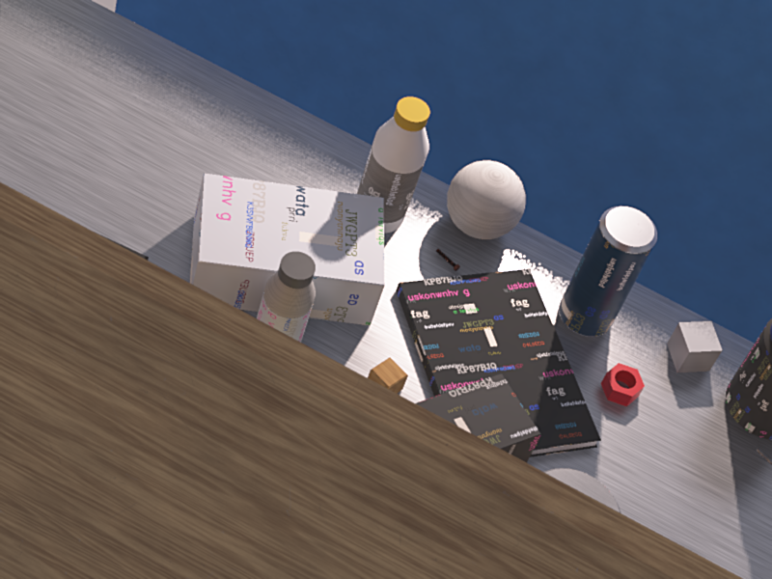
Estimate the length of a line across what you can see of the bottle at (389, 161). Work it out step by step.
Physical span ≈ 4.8 cm
Edges: (369, 155), (420, 172)
Apparent span = √((420 - 369)² + (172 - 155)²) = 54 px
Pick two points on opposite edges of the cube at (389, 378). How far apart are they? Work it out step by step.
Physical span ≈ 2.9 cm
Edges: (377, 366), (400, 389)
Apparent span = √((400 - 377)² + (389 - 366)²) = 33 px
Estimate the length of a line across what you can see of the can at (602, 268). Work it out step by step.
Physical span ≈ 5.1 cm
Edges: (581, 258), (632, 284)
Apparent span = √((632 - 581)² + (284 - 258)²) = 57 px
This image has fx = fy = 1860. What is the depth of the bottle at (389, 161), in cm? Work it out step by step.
Depth = focal length · physical span / apparent span = 1860 · 4.8 / 54 = 165.3 cm
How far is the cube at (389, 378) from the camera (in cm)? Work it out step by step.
Depth = focal length · physical span / apparent span = 1860 · 2.9 / 33 = 163.5 cm
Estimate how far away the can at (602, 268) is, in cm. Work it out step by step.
Depth = focal length · physical span / apparent span = 1860 · 5.1 / 57 = 166.4 cm
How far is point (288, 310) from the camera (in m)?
1.569
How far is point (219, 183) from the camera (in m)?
1.660
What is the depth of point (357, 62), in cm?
225.2
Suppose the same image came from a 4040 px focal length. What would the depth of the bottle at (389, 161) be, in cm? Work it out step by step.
Depth = focal length · physical span / apparent span = 4040 · 4.8 / 54 = 359.1 cm
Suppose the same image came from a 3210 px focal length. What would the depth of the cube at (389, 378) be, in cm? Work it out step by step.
Depth = focal length · physical span / apparent span = 3210 · 2.9 / 33 = 282.1 cm
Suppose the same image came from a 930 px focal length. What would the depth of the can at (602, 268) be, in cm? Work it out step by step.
Depth = focal length · physical span / apparent span = 930 · 5.1 / 57 = 83.2 cm
